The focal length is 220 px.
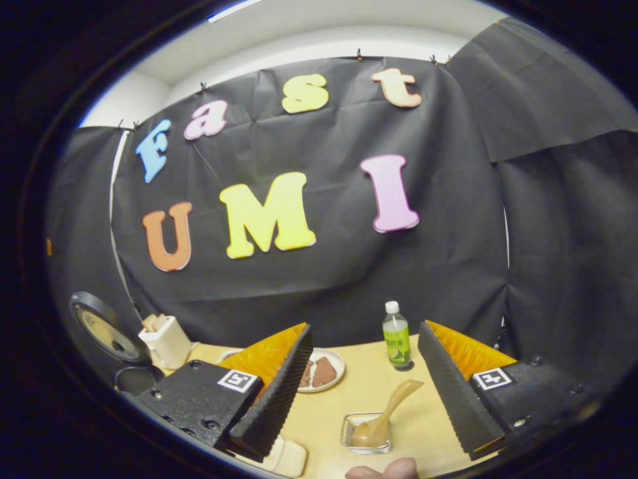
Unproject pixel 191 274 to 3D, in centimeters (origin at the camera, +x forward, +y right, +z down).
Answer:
(77.4, -55.4, 15.8)

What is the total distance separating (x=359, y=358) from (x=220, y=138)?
1.07m

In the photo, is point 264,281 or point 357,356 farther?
point 264,281

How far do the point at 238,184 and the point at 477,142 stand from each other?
3.304 ft

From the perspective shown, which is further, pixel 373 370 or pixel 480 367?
pixel 373 370

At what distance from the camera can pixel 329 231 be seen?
745 mm

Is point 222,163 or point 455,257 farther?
point 222,163

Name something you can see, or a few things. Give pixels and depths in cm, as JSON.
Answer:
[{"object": "wooden table", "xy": [361, 400], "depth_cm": 34.5}]

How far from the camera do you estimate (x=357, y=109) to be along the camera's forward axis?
71.4cm

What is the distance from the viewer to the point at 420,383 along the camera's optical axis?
0.34 m

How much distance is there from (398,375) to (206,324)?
790 mm

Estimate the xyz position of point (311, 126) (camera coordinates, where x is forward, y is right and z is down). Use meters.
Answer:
(0.742, -0.054, -0.510)

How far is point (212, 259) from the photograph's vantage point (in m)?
0.78

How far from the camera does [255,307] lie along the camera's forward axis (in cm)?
76.6

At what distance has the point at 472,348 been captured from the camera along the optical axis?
80 mm

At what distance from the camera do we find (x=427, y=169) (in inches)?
27.03

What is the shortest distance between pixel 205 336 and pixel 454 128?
1508 mm

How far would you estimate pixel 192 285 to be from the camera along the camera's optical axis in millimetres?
772
